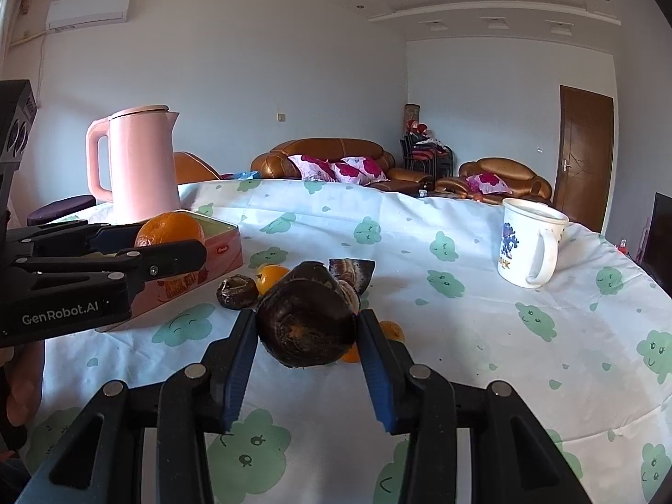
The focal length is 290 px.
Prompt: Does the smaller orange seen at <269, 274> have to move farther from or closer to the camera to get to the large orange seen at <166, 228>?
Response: closer

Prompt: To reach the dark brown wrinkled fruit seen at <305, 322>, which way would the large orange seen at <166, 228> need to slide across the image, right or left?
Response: right

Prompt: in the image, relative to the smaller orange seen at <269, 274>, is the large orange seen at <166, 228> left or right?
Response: left

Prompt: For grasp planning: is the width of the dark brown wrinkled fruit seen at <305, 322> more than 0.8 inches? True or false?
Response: true

